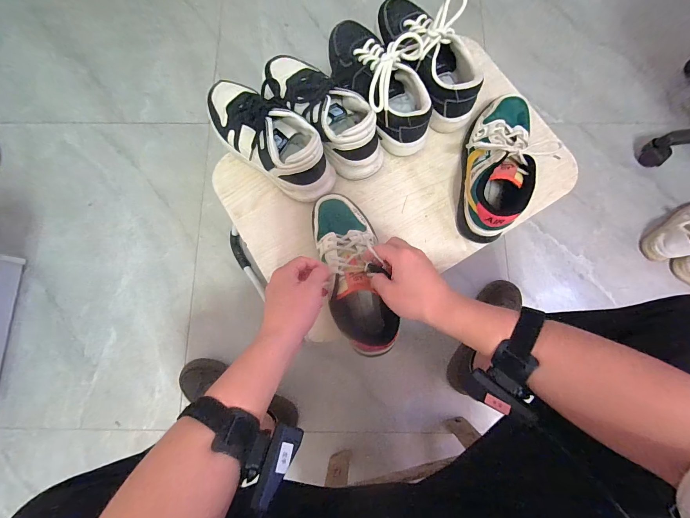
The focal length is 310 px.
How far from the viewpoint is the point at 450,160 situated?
0.580m

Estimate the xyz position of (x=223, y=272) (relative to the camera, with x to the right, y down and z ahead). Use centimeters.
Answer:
(-31.4, 3.6, 80.4)

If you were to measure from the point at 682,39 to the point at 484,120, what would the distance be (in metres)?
1.017

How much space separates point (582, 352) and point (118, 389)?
938 millimetres

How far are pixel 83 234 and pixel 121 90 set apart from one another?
45.7 cm

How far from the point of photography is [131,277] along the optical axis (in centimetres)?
81.1

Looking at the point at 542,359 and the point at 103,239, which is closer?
the point at 542,359

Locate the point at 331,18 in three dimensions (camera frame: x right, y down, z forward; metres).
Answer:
(-0.043, -0.749, 0.969)

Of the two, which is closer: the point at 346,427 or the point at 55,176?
the point at 346,427

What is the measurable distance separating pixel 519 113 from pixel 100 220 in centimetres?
103.1

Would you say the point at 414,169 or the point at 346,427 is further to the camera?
the point at 346,427

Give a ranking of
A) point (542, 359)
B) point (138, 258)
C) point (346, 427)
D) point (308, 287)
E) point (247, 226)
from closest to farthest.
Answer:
point (542, 359) → point (308, 287) → point (247, 226) → point (346, 427) → point (138, 258)

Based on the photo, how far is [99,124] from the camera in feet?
2.998

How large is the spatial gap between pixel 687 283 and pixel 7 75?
6.674 ft

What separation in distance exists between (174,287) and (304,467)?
0.536 metres

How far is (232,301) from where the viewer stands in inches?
31.36

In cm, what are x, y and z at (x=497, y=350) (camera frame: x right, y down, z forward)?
(15.5, 9.3, 31.6)

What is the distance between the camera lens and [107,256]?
824mm

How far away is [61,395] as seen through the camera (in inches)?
30.06

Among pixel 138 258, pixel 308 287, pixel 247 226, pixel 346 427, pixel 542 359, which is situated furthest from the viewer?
pixel 138 258

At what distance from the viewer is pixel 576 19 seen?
3.288 feet

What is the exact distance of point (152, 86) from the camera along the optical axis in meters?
0.936

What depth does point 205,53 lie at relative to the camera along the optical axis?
3.123 feet
